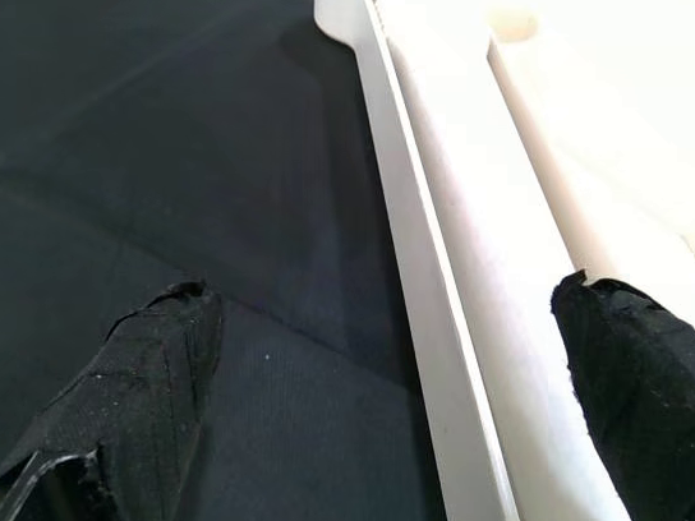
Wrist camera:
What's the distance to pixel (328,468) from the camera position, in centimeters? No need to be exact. 14 centimeters
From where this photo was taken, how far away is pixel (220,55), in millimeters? 261 millimeters
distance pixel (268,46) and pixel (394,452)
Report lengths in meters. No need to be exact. 0.22 meters
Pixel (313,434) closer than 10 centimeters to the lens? no
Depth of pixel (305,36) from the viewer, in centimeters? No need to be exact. 28 centimeters
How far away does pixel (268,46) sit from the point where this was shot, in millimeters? 273 millimeters
